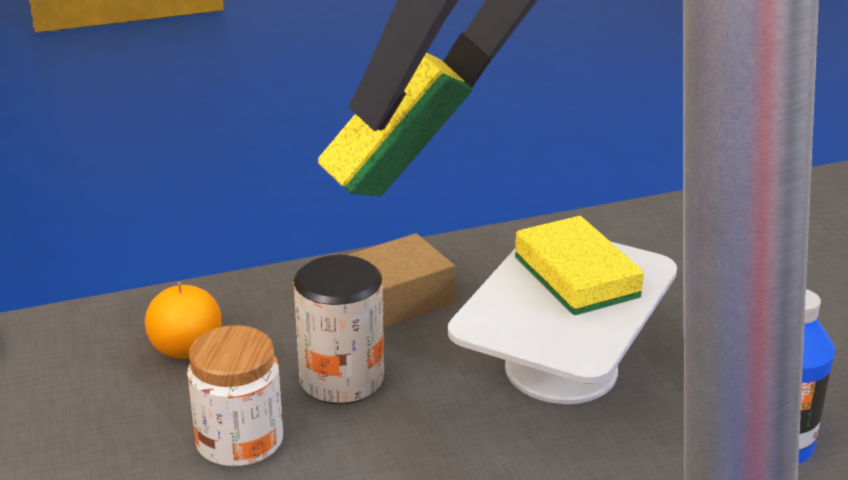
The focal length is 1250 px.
Q: Between the sponge located at (x=402, y=136) and the box located at (x=411, y=277), how much farther out is the latter? I need it in meters.
A: 0.40 meters
Q: Tell me how far into the scene the jar located at (x=235, y=395) sits, measured from the camera. I need it in meters.
A: 0.96 meters
Q: Tell me how far into the scene pixel (x=234, y=156) sits, measured from the camera. I need it in meters.
A: 2.86 meters
Q: I'd like to know how much farther pixel (x=14, y=275) is than pixel (x=562, y=293) from where the camera is. I need it in meters.
A: 1.36 meters
Q: Report the depth value at pixel (x=300, y=142). I need it in meters.
A: 2.92 meters
Q: Which is nearer to the camera, would you say: pixel (x=680, y=204) or pixel (x=558, y=321)?
A: pixel (x=558, y=321)
